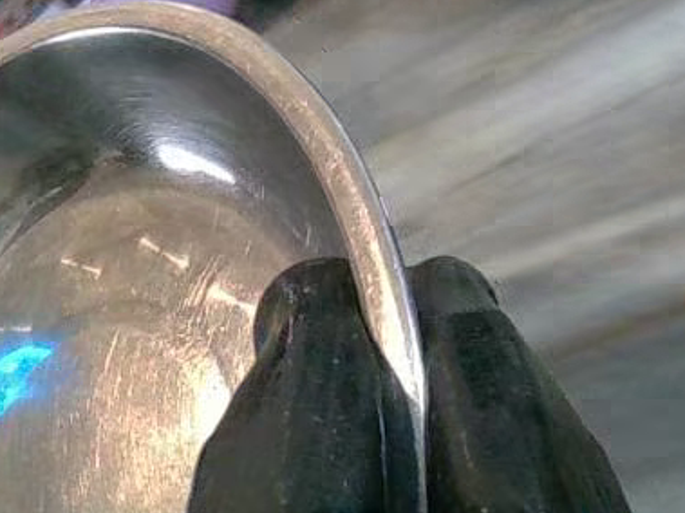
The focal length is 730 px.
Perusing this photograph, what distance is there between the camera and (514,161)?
0.709 ft

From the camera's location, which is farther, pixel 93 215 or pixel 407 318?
pixel 93 215

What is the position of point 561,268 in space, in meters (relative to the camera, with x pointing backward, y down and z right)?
(-0.176, 0.003, 0.053)

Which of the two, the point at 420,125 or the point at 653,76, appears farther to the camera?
the point at 420,125

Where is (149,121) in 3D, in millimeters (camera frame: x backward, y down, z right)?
(-139, -26, -37)

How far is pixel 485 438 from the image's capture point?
0.06m

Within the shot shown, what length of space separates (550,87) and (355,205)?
17.3 centimetres

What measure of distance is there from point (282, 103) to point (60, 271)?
0.284 feet

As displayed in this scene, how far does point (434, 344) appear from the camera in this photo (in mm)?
74

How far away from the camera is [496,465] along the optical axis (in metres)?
0.06

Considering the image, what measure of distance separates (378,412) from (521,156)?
0.533 ft

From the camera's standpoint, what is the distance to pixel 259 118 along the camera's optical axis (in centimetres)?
11.2

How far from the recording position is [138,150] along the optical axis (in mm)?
148

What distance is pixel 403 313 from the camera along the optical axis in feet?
0.25

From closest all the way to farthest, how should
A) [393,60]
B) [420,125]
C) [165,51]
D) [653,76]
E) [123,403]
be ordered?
[165,51] < [123,403] < [653,76] < [420,125] < [393,60]

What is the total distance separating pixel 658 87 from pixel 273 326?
170 millimetres

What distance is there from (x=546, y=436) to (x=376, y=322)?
2.0 cm

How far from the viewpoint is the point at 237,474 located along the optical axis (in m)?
0.06

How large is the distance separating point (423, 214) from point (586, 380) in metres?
0.08

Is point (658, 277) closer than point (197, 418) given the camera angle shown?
No

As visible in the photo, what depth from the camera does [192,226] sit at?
144 mm

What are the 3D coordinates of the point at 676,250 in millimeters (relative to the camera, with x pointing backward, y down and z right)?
(-162, -1, 74)

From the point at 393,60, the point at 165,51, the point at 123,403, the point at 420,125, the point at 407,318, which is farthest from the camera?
the point at 393,60
